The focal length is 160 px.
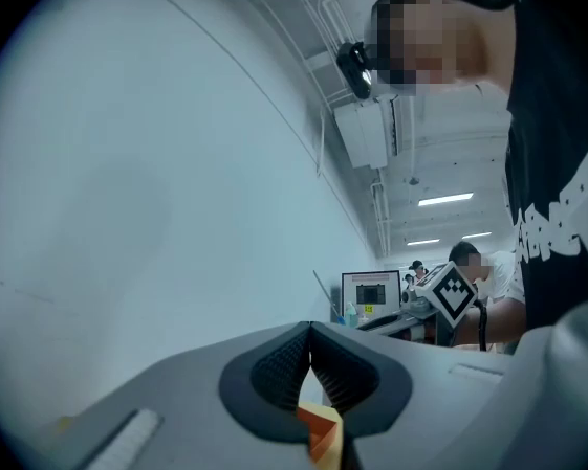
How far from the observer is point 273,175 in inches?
30.76

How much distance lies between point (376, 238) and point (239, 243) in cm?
519.6

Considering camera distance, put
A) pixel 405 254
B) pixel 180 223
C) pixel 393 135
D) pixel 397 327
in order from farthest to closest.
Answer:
pixel 405 254 → pixel 393 135 → pixel 180 223 → pixel 397 327

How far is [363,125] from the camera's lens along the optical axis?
1.548 m

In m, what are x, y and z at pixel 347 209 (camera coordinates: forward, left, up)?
(2.163, -0.754, 0.364)

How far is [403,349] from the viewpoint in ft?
0.183

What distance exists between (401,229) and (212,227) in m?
6.006

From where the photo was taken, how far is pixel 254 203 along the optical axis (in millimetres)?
643

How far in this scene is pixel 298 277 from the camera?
0.832m

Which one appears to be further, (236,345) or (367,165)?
(367,165)

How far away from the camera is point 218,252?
472 mm

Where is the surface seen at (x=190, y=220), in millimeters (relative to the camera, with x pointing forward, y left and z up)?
(410, 292, 43)

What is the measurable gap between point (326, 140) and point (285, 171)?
146.4 cm

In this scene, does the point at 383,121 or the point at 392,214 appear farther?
the point at 392,214

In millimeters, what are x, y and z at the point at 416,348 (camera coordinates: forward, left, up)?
(54, -60, -56)

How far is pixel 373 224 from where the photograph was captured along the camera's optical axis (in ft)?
14.379

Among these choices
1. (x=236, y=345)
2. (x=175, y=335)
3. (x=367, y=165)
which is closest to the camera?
(x=236, y=345)

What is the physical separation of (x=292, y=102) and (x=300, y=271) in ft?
4.521

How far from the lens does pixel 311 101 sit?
5.237 ft

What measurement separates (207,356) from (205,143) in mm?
613

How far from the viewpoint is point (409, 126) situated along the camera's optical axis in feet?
6.306

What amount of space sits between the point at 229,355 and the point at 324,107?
7.222 feet
